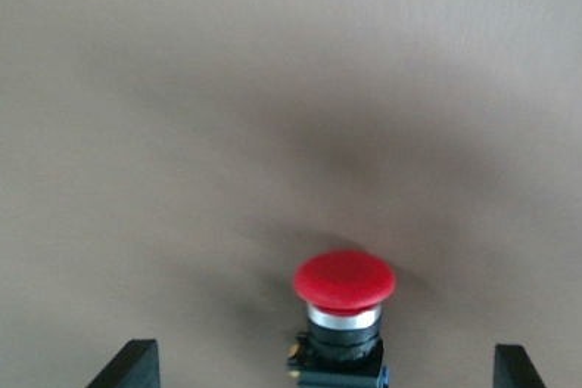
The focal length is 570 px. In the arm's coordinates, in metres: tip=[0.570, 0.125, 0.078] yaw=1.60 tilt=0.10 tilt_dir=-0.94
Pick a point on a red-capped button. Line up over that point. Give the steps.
Red-capped button: pixel (344, 354)
Where the gripper would land: (348, 292)
Offset right in the picture ≈ -0.003 m
Offset up in the picture ≈ -0.027 m
Picture right, in the arm's axes = (cos(yaw), sin(yaw)) = (cos(1.60), sin(1.60)) = (-0.029, 1.000)
Picture up, in the arm's axes = (-sin(yaw), cos(yaw)) = (-1.000, -0.029)
Move = offset right × picture right + offset up × picture up = -0.003 × (-0.029, 1.000) + (-0.027) × (-1.000, -0.029) = (0.027, -0.002) m
Goal = tip + move = (0.570, 0.125) + (0.027, -0.002) = (0.597, 0.123) m
Length of the move = √(0.027² + (-0.002)²) = 0.027 m
Lined up before the move (within 0.02 m)? 0.027 ≥ 0.02, so no
